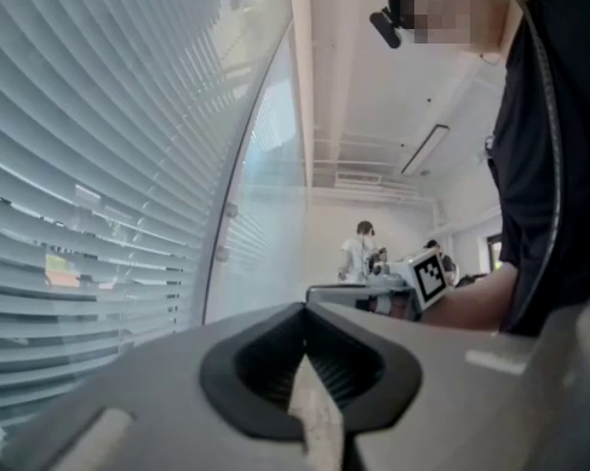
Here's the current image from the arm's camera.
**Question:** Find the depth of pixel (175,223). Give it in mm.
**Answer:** 283 mm

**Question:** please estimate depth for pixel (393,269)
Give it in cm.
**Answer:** 26.0 cm

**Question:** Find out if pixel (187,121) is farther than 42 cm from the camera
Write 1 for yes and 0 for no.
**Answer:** 0

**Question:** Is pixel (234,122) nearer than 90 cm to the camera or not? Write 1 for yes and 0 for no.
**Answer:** 1

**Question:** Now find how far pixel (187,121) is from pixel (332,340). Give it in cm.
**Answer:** 37.5 cm

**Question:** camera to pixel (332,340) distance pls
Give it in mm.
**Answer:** 84 mm

